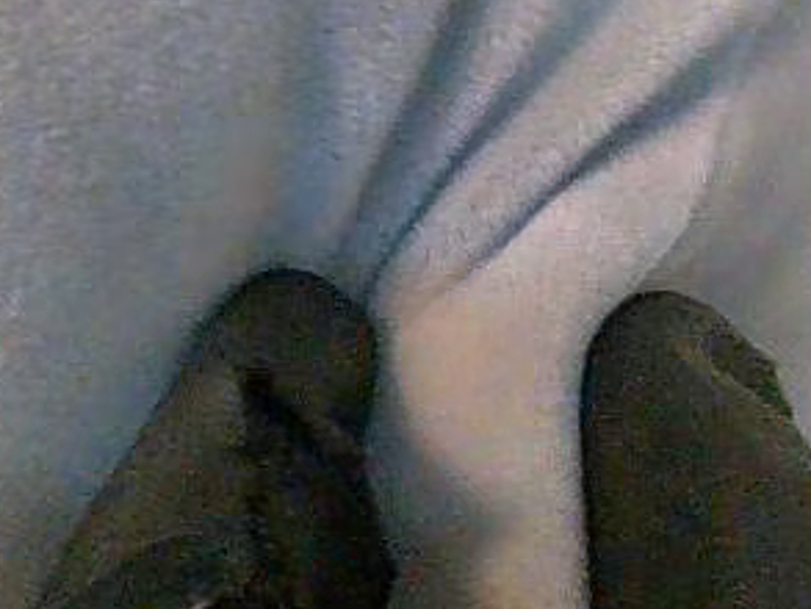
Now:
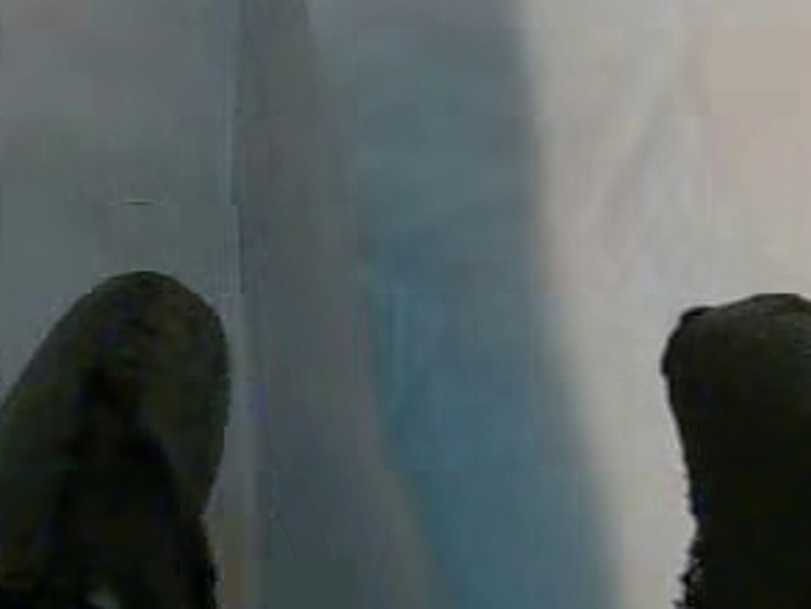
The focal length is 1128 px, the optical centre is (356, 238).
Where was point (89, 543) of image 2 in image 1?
on the gripper
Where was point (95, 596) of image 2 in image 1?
on the gripper
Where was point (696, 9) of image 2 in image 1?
out of view
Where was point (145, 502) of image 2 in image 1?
on the gripper
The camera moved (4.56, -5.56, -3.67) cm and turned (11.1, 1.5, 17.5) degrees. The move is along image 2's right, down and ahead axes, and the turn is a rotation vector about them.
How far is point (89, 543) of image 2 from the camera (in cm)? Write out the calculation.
In image 1: it moves with the camera, so can't triangulate
Estimated depth: about 6.6 cm
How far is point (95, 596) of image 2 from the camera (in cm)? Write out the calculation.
In image 1: it moves with the camera, so can't triangulate
Estimated depth: about 6.4 cm
